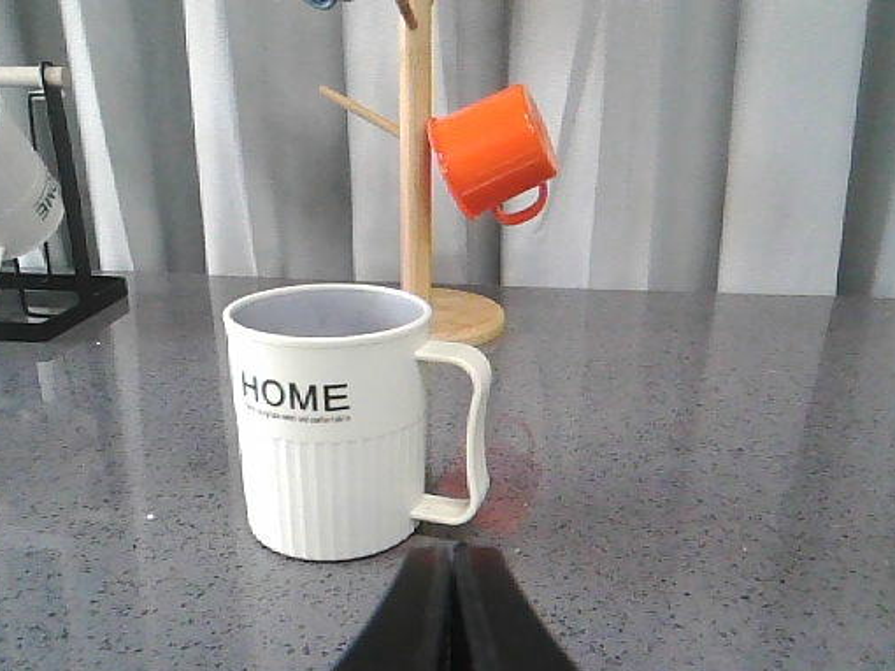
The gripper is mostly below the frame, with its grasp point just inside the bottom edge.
To center on the cup @ (325, 355), the arm must translate left.
From where the picture was taken, the cup @ (325, 355) is about 31 cm away.
